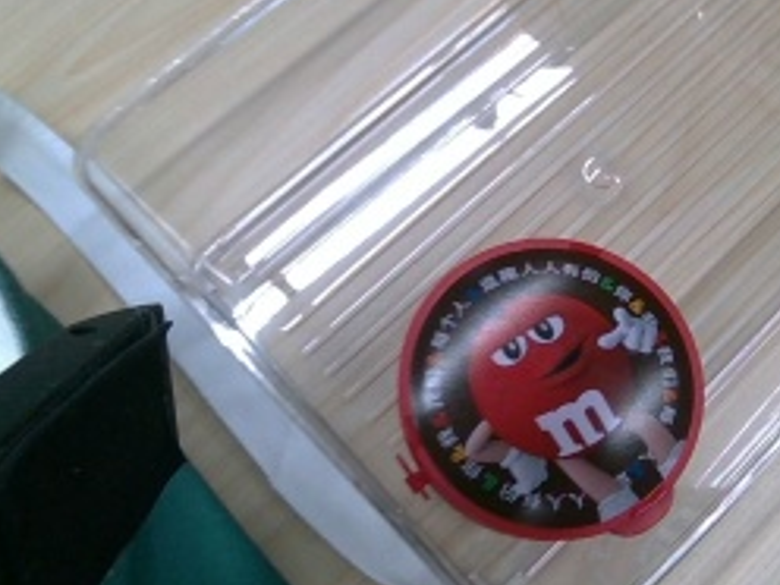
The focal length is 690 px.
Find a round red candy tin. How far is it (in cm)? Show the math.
Pixel: (548, 372)
Edge pixels: (551, 240), (551, 539)
Apparent size = 539 - 240 = 299 px
True size ≈ 6.3 cm
Depth = focal length * true size / apparent size = 690 * 6.3 / 299 = 14.5 cm
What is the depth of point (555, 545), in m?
0.212
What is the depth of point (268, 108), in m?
0.250
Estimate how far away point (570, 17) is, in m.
0.260
